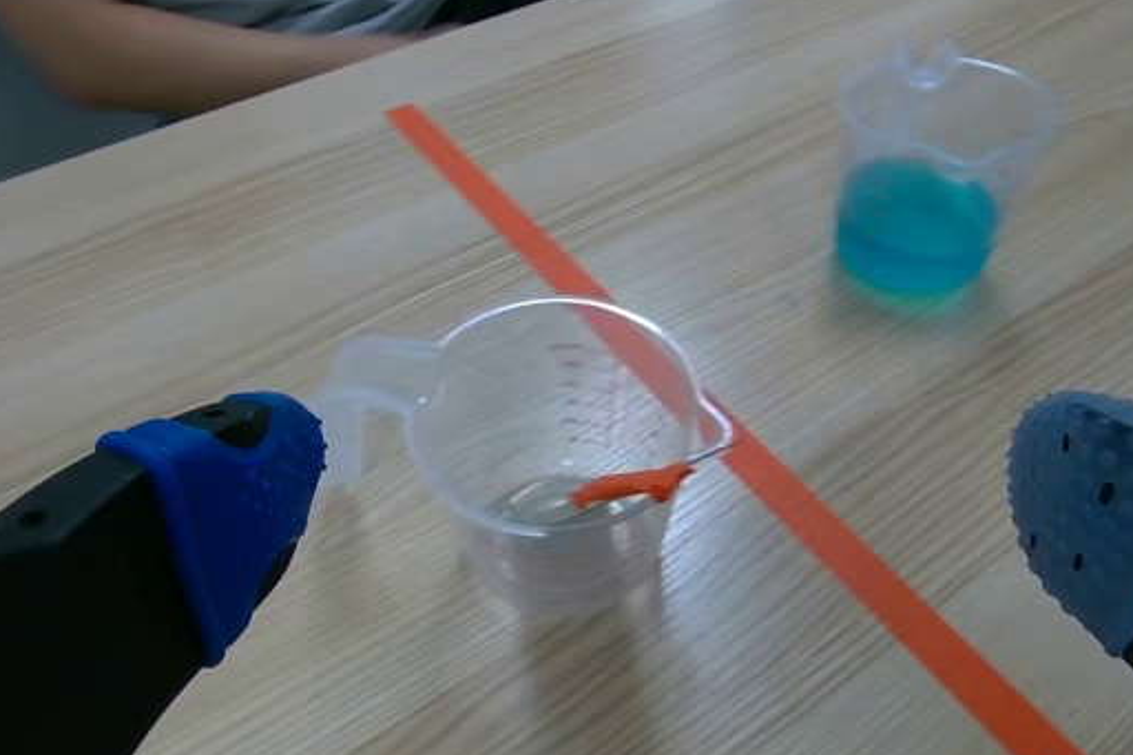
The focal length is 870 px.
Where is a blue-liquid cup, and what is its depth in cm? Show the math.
Location: (948, 131)
Edge pixels: (859, 277), (976, 61)
Apparent size = √((976 − 859)² + (277 − 61)²) = 246 px
Actual size ≈ 11.6 cm
Depth = focal length × actual size / apparent size = 870 × 11.6 / 246 = 41.0 cm
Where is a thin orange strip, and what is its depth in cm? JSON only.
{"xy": [1021, 729], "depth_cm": 29.5}
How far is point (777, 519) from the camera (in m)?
0.347
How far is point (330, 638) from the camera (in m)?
0.313
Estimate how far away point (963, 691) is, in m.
0.303
